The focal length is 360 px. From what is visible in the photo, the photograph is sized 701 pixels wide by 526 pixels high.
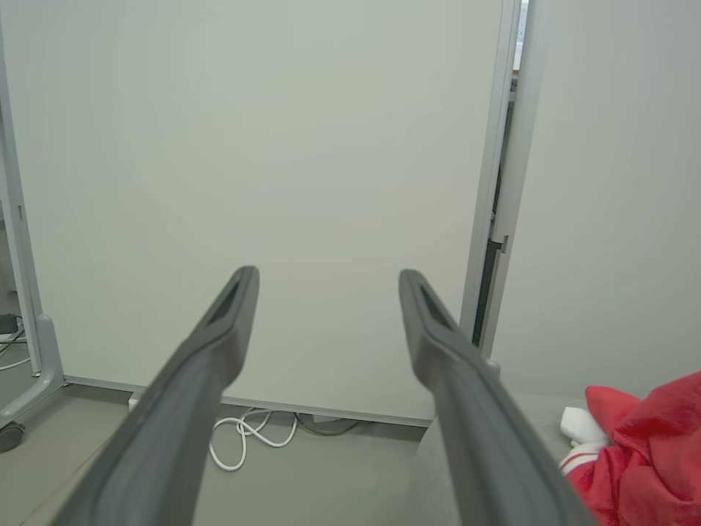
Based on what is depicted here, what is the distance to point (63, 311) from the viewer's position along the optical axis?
81.4cm

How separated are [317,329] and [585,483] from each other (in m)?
0.549

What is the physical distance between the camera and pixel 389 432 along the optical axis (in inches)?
34.12

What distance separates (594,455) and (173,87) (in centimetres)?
81.6

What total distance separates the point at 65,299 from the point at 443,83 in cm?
94.8

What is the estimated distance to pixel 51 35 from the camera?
641 millimetres

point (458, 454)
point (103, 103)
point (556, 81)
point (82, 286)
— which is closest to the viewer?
point (458, 454)

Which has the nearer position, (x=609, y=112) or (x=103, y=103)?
(x=609, y=112)

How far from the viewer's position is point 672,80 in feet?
1.902

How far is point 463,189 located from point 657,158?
0.326m

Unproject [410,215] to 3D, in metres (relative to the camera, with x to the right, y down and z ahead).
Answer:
(0.111, -0.090, 0.684)

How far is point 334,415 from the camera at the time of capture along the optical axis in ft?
2.705

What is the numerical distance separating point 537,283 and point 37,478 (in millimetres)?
1067

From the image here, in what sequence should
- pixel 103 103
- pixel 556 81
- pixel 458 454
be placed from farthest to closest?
1. pixel 103 103
2. pixel 556 81
3. pixel 458 454

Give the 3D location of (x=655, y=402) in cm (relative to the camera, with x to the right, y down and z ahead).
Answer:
(24.7, 11.4, 29.2)

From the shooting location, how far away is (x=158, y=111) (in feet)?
2.187

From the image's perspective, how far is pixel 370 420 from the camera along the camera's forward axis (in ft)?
2.691

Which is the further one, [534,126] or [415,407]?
[415,407]

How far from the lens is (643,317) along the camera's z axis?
697 millimetres

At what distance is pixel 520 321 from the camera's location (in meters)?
0.724

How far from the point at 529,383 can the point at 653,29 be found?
2.181 ft

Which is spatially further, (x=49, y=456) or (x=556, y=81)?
(x=49, y=456)

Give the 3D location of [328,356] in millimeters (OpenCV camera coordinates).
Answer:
(-49, 206, 783)
